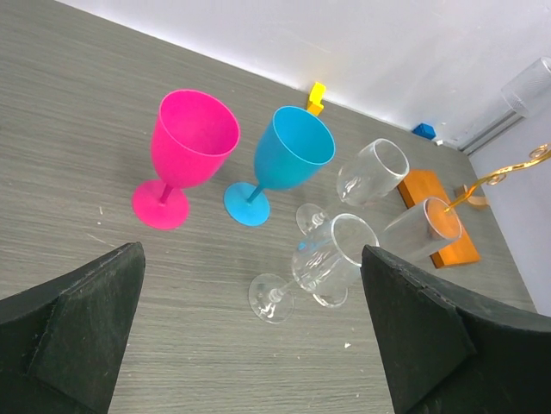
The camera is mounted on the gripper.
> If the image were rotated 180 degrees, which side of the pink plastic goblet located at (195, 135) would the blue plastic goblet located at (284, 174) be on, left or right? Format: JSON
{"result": "left"}
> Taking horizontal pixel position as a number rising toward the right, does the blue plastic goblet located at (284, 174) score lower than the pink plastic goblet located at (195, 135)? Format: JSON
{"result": "no"}
